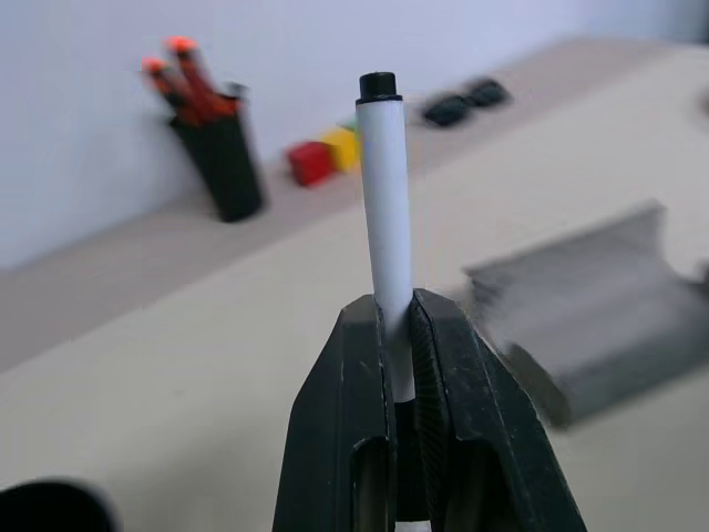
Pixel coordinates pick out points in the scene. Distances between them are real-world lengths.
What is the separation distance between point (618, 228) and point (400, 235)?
28.4 cm

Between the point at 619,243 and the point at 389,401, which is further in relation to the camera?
the point at 619,243

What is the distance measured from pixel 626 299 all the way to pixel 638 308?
1.0 centimetres

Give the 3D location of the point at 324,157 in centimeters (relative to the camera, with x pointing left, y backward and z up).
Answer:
(3.6, -52.6, 13.3)

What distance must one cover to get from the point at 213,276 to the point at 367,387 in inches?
15.22

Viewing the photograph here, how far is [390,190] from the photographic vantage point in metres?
0.089

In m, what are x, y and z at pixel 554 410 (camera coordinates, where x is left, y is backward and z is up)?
(-0.110, -0.238, -0.078)

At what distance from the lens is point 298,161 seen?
0.513 metres

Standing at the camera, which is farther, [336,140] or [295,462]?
[336,140]

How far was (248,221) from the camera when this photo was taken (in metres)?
0.500

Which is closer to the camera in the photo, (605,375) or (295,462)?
(295,462)

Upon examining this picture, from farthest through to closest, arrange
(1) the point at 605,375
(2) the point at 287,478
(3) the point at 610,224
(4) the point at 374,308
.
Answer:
(3) the point at 610,224 > (1) the point at 605,375 > (4) the point at 374,308 > (2) the point at 287,478

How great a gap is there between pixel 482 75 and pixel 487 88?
0.403ft

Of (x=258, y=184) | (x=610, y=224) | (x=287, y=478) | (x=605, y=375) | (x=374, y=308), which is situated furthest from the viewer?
(x=258, y=184)

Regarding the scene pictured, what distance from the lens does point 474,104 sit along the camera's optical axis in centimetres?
61.2

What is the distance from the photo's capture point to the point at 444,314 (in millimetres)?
83

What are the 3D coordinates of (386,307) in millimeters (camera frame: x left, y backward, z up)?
(-7, -95, -8)

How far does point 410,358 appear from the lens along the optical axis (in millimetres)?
98

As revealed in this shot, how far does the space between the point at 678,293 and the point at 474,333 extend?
0.962 ft

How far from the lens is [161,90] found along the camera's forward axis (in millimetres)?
423

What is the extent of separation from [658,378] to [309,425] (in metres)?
0.260

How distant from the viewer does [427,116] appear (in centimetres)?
58.6

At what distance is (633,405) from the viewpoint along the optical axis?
0.244 metres
